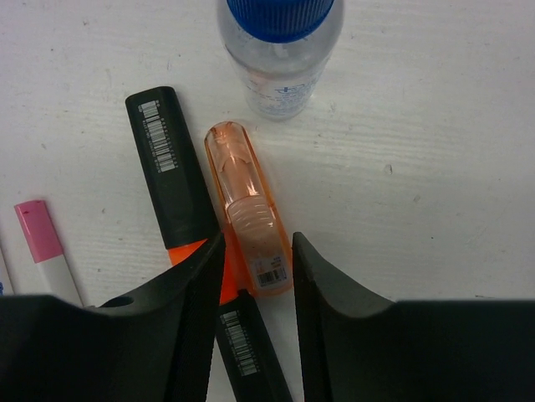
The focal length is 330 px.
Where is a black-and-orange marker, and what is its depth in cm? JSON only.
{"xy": [186, 218], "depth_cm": 15.0}
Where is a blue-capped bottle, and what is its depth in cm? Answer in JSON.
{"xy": [279, 42], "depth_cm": 7.1}
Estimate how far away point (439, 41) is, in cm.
15.4
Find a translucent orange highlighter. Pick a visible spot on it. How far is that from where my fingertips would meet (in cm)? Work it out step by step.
Where the fingertips would meet: pixel (254, 257), depth ≈ 14.8 cm
Translucent orange highlighter: pixel (262, 244), depth ≈ 15.1 cm
Forward = object depth - fingertip depth = 15.1 - 14.8 = 0.3 cm
Right of the fingertips ≈ 0.4 cm
Down from the fingertips ≈ -0.5 cm
Total distance = √(forward² + right² + down²) = √(0.3² + 0.4² + (-0.5)²) = 0.7 cm
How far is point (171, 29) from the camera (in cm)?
15.6
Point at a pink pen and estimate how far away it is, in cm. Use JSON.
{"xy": [38, 228], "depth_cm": 15.9}
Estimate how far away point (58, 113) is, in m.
0.161
